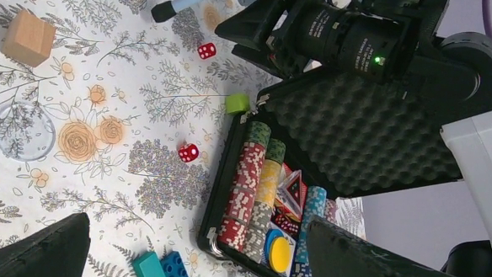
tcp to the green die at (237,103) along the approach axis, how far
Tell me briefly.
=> The green die at (237,103): 32.4 cm.
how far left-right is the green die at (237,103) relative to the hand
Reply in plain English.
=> Roughly 5.4 cm to the right for the green die at (237,103).
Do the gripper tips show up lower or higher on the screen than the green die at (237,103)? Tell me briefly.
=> The gripper tips are lower in the 2D image.
